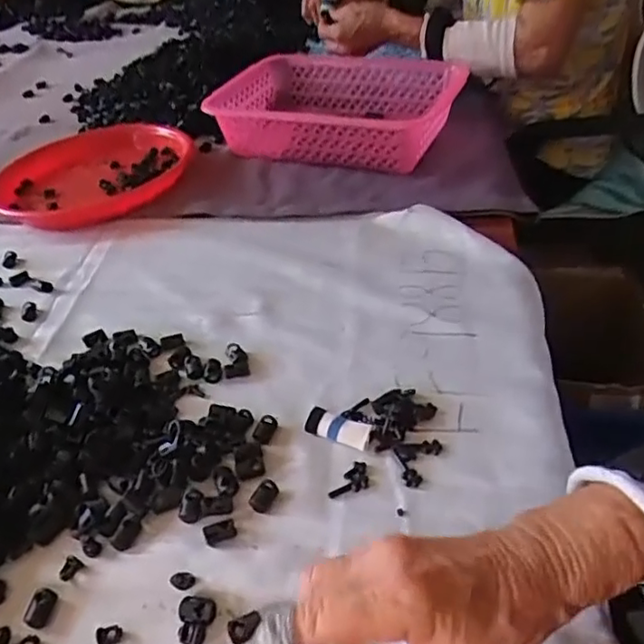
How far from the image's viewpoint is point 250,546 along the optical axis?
379 millimetres

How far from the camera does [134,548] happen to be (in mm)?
385

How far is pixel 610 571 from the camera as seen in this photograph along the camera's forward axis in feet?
0.872

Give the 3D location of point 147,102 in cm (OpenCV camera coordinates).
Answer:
(-24.2, -30.4, 84.9)

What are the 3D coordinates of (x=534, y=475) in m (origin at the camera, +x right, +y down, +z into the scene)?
(0.136, 0.099, 0.395)

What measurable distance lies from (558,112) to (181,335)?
48.8 cm

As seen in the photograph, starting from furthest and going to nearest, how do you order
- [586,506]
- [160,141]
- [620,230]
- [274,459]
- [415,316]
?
[620,230] > [160,141] > [415,316] > [274,459] > [586,506]

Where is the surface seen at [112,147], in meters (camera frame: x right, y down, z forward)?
(-0.267, -0.223, 0.783)

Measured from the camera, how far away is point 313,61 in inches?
29.68

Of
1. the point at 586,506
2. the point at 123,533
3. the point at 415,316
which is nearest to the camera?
the point at 586,506

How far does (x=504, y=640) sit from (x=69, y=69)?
3.611 feet

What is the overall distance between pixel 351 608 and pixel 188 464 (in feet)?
0.649

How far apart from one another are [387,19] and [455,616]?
2.059ft

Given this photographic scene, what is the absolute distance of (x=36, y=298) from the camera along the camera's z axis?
1.959 ft

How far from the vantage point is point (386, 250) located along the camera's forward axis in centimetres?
58.1

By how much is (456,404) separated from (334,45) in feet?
1.669

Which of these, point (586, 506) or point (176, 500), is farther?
point (176, 500)

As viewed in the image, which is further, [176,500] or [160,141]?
[160,141]

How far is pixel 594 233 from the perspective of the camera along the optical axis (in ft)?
3.345

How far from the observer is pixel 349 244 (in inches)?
23.78

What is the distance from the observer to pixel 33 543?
15.46 inches

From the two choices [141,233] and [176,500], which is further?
[141,233]

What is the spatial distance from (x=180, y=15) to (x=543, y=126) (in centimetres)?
76.2
